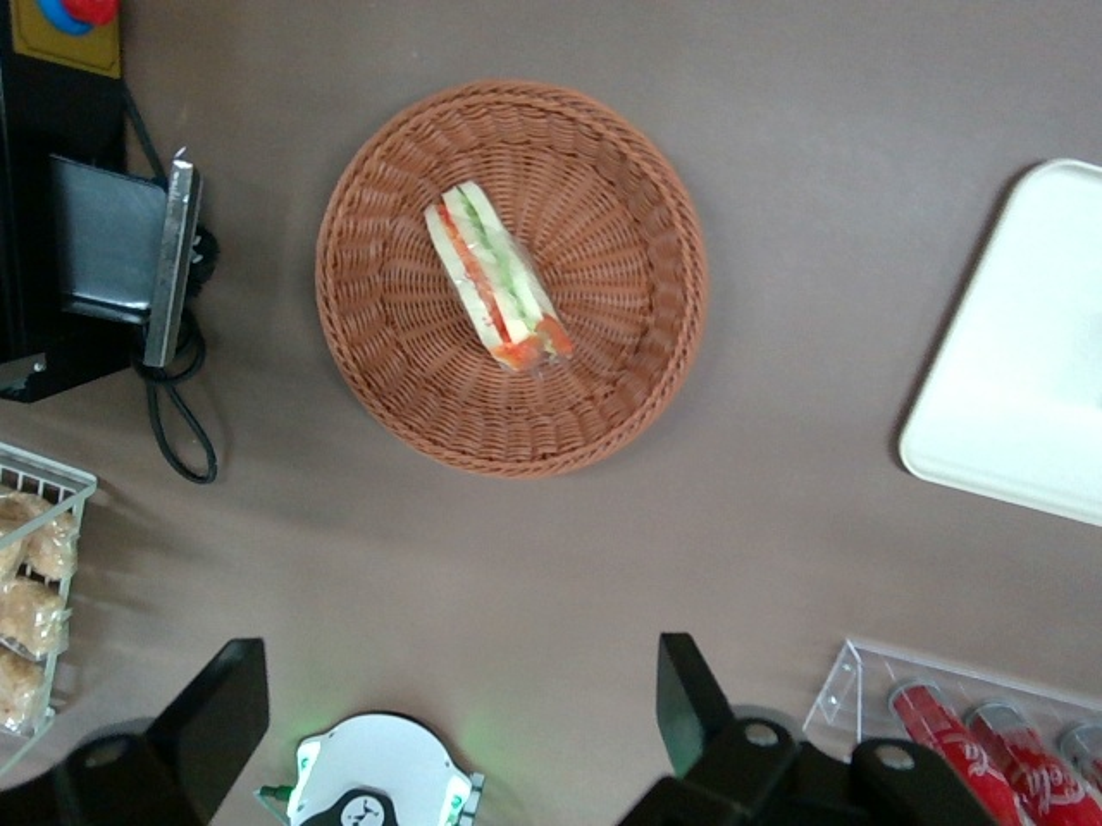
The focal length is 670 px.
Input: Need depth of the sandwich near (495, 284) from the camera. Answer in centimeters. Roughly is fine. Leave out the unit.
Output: 45
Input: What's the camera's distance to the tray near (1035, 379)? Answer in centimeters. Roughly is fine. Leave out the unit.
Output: 55
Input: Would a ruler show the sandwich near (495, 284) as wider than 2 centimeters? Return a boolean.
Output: true
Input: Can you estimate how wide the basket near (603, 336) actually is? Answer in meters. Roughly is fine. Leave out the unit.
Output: 0.29
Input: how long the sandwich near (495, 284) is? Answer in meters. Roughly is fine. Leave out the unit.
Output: 0.15
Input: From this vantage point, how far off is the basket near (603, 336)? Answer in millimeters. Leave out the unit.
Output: 546
